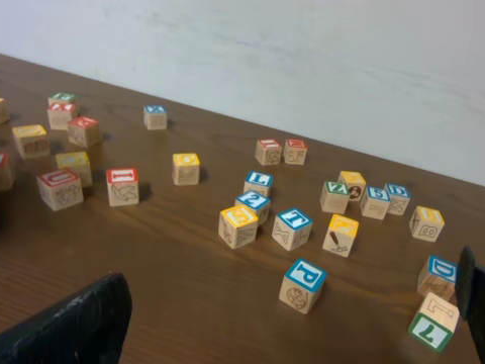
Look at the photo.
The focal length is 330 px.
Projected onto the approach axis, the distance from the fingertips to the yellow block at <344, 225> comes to 23.7 cm.
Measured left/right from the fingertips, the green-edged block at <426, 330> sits 11.9 cm to the right.
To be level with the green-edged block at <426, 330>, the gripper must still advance 13.4 cm.
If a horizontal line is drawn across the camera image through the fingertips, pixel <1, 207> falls above it.
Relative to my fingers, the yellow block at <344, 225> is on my right.
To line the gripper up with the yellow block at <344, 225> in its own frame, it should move 5.8 cm to the right and 12.4 cm down.
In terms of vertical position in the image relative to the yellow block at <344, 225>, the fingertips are further down.
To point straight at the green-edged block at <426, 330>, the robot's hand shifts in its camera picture down.
